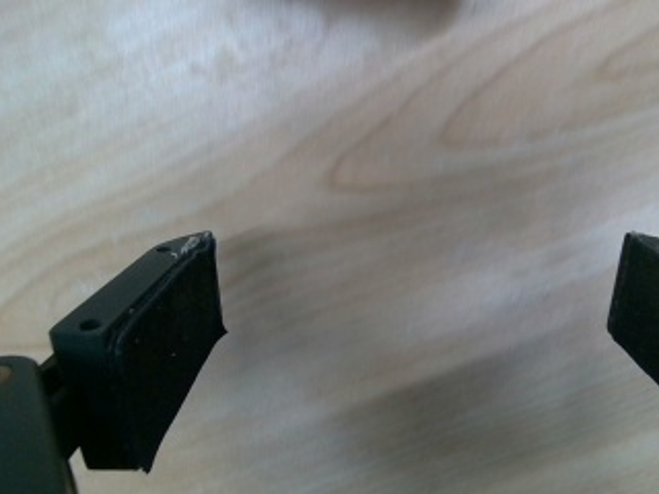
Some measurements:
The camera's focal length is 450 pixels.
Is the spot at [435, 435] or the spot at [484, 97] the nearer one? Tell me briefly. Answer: It looks like the spot at [484, 97] is nearer.
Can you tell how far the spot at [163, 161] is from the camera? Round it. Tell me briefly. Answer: It's 11 cm away.
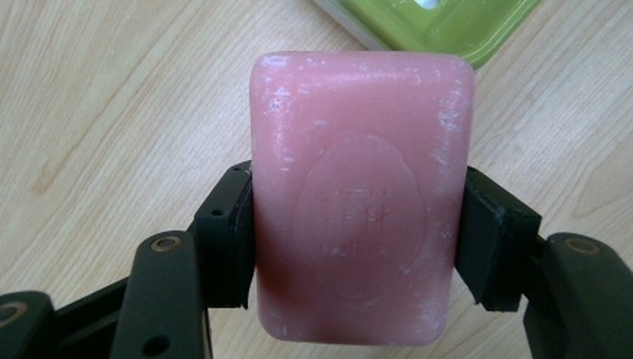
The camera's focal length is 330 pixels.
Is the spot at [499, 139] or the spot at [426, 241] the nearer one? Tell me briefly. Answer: It looks like the spot at [426, 241] is nearer.
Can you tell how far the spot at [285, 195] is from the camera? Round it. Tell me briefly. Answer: It's 7 cm away.
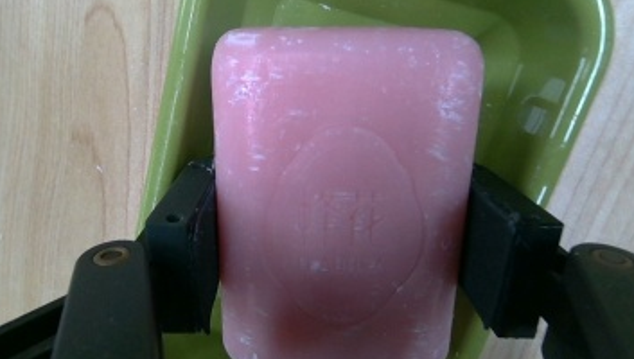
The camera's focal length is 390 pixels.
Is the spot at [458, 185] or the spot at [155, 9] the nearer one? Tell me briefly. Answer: It looks like the spot at [458, 185] is nearer.
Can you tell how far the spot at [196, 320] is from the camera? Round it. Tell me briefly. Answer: It's 7 cm away.
